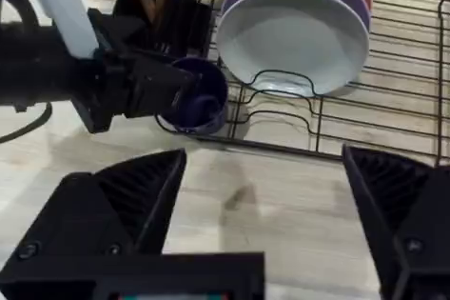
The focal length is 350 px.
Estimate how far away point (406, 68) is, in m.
0.499
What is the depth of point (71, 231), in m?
0.114
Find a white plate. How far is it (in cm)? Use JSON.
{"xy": [298, 37], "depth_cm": 40.5}
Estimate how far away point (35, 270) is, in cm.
10.0
